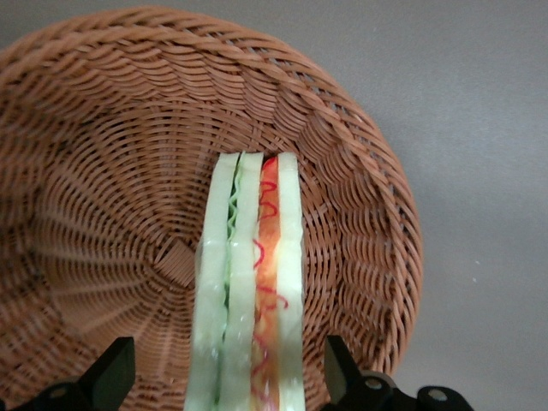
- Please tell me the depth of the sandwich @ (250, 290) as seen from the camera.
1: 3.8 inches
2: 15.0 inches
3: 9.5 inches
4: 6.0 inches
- 4
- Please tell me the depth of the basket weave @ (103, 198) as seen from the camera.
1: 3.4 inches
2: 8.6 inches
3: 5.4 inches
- 2
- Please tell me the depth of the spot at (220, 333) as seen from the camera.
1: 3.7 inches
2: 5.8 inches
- 2
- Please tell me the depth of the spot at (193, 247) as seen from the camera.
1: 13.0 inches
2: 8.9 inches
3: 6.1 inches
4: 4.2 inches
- 2
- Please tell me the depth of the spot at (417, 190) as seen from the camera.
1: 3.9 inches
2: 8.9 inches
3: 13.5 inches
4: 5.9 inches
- 2
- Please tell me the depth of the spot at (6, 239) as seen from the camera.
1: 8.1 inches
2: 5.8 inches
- 1
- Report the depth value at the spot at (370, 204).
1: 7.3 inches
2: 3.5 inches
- 1
